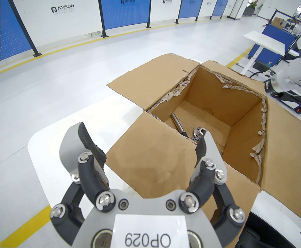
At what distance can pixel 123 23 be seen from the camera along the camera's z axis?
8.685 feet

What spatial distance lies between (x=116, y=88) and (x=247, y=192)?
0.997ft

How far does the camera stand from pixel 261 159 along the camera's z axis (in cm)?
18.9

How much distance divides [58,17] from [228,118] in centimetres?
300.8

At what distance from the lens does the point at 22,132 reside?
41.13 inches

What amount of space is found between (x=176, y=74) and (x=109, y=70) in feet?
5.65

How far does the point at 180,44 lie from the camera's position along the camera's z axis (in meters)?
2.53

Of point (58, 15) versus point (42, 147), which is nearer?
point (42, 147)

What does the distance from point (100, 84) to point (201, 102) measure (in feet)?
4.79

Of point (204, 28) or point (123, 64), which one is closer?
point (123, 64)

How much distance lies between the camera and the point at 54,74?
157.9 cm

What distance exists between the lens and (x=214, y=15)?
4171 millimetres

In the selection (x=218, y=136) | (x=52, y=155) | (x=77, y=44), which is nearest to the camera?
(x=52, y=155)

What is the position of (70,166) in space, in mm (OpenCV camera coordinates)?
(-56, 29, 82)

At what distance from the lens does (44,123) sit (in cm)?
112.0

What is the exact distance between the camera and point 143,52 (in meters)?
2.16

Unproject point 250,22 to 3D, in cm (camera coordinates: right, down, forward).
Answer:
(478.3, -482.2, 447.8)
